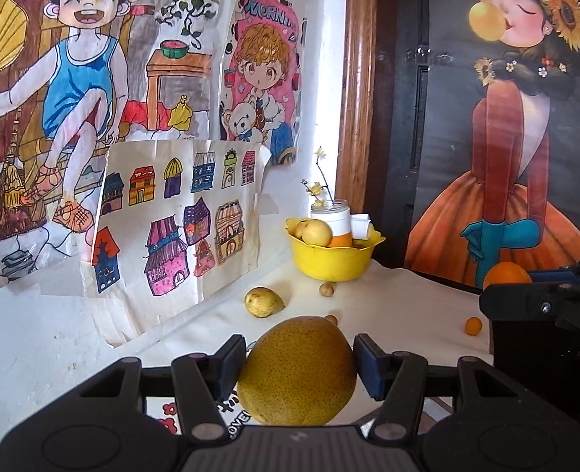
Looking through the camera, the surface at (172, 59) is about 356 mm away.
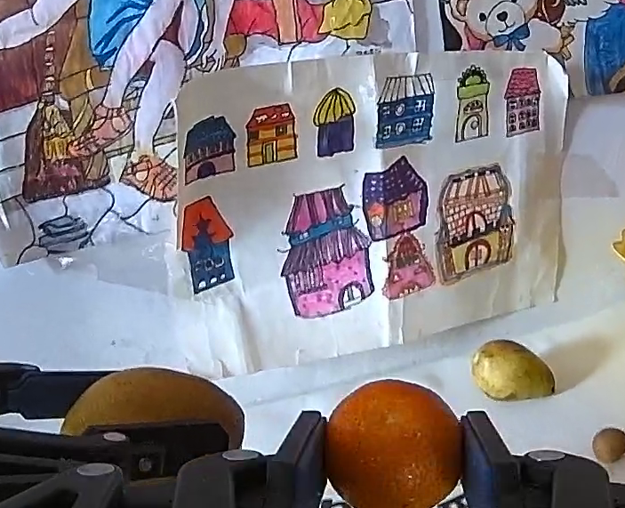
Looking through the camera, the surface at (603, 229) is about 646 mm away.
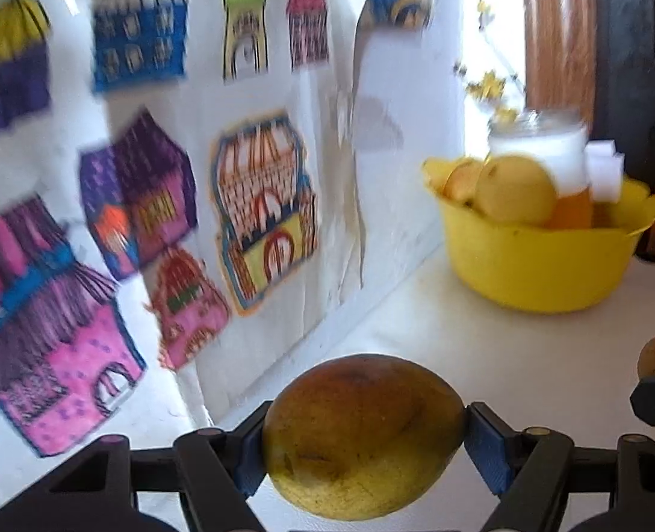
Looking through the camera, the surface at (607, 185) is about 343 mm away.
